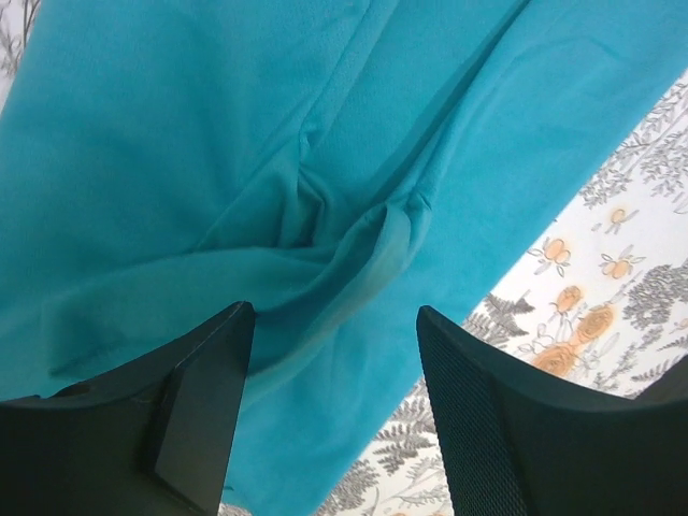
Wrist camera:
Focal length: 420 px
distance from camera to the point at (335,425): 9.1 inches.
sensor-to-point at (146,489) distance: 2.8 inches.
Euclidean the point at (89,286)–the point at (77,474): 4.9 inches.
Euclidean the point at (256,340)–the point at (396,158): 3.8 inches.
